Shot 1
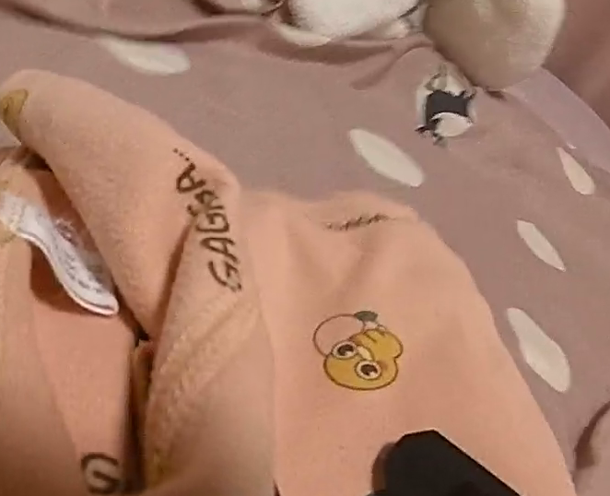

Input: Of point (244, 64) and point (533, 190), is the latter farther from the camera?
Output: yes
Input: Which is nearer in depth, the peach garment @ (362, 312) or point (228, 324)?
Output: point (228, 324)
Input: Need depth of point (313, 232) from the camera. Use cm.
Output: 17.7cm
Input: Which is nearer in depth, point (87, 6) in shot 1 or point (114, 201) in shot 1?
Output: point (114, 201) in shot 1
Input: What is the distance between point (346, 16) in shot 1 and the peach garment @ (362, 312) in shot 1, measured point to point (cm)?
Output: 40.8cm
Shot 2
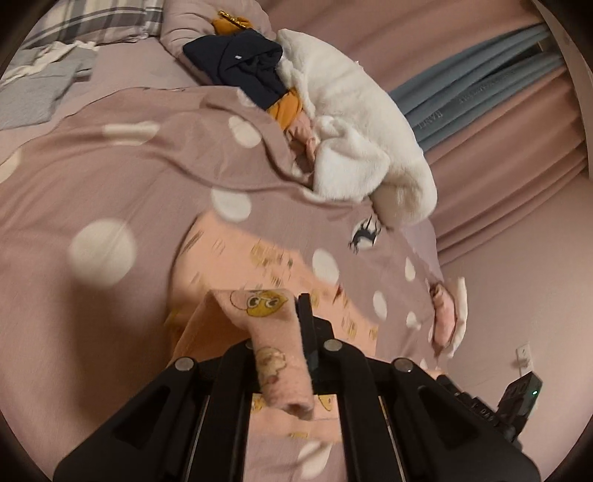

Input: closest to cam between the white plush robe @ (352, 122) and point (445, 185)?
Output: the white plush robe @ (352, 122)
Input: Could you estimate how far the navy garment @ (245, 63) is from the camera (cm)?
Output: 35.0cm
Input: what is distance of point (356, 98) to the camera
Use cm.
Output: 39.5cm
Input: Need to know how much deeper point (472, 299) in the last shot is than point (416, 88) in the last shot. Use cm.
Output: 29.2cm
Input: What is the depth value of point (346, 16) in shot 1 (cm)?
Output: 49.5cm
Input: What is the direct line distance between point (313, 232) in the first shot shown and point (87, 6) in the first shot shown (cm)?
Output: 26.8cm
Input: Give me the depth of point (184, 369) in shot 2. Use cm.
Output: 6.3cm
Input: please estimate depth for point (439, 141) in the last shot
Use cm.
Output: 96.8cm
